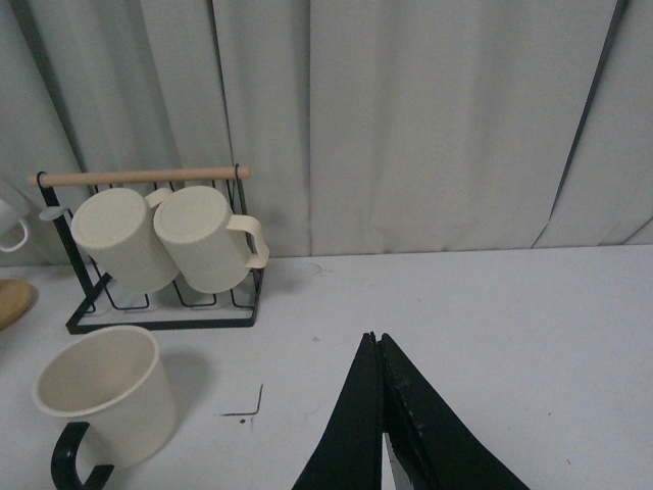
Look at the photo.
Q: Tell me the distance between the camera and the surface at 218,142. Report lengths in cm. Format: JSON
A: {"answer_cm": 48.6}
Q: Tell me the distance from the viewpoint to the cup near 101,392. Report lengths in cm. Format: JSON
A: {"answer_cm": 37.5}
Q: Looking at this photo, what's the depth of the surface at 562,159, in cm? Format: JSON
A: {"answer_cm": 51.2}
